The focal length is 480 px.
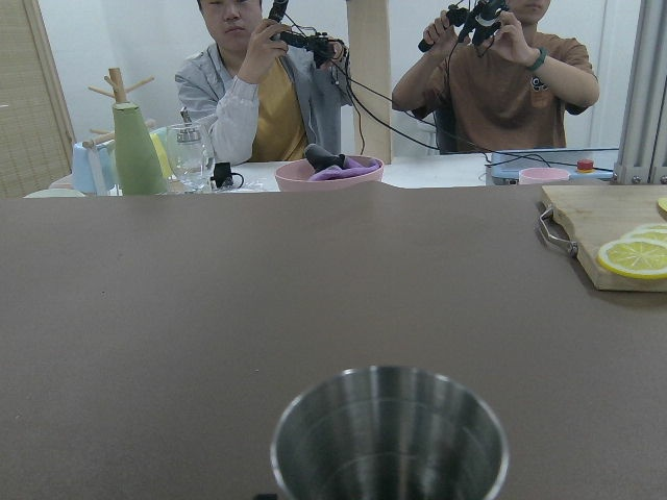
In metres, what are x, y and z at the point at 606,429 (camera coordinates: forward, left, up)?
(0.248, -0.140, -0.091)

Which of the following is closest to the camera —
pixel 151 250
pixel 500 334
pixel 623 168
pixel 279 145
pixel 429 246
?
pixel 500 334

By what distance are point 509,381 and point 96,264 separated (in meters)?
0.42

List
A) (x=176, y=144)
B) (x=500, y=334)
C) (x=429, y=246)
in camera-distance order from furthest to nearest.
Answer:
(x=176, y=144) > (x=429, y=246) > (x=500, y=334)

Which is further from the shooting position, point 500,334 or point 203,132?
point 203,132

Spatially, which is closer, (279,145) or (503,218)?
(503,218)

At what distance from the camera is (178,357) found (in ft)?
1.10

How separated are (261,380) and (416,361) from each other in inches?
3.94

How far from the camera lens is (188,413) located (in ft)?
0.93

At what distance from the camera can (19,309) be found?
16.63 inches

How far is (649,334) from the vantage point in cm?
32.0

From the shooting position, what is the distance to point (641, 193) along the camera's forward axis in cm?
52.8

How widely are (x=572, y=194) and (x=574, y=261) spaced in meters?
0.15

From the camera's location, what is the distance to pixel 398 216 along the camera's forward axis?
57.5cm

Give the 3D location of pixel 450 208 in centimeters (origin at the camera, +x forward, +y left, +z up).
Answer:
(58.5, -14.1, 5.3)

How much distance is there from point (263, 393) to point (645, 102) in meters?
0.55

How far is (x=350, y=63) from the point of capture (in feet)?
3.90

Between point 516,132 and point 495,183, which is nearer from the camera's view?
point 495,183

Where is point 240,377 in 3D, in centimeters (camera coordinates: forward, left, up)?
(31.2, 6.0, -8.0)

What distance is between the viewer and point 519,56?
4.453 ft

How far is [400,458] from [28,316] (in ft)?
1.31

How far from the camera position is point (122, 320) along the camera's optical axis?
39.3 centimetres

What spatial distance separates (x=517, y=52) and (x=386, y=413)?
1.46m
